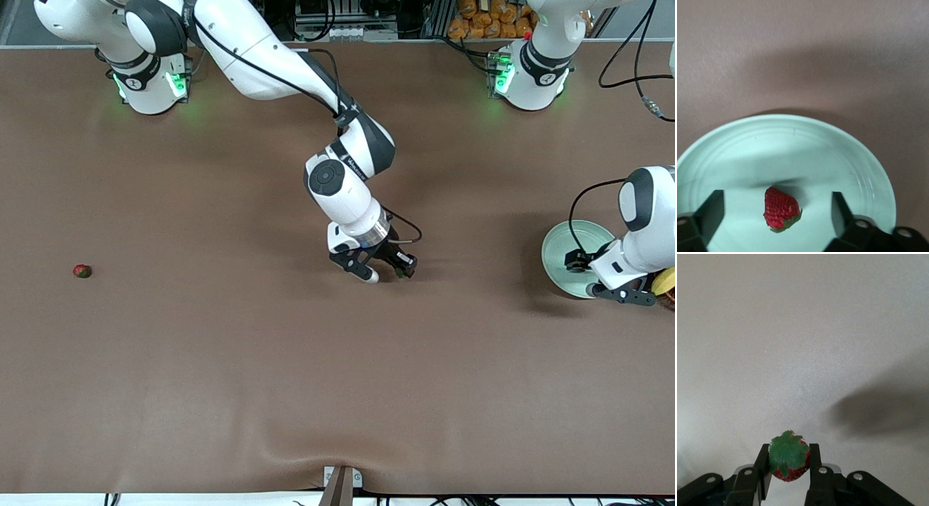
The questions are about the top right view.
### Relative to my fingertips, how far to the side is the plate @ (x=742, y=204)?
36mm left, roughly.

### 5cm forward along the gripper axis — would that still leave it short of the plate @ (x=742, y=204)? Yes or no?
no

